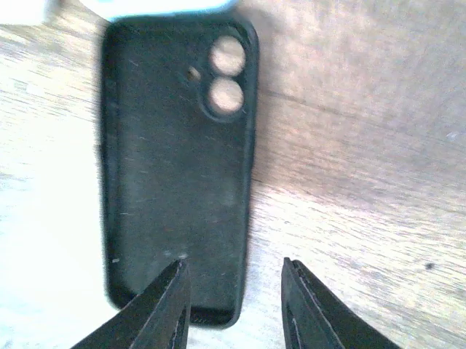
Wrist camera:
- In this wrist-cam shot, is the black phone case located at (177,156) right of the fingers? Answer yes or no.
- no
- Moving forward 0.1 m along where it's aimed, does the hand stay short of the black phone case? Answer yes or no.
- no
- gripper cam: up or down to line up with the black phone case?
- Needs to go up.
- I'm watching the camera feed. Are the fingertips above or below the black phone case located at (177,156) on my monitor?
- The fingertips appear below the black phone case located at (177,156) in the picture.
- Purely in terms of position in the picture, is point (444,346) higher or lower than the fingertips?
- In the picture, point (444,346) appears lower than the fingertips.
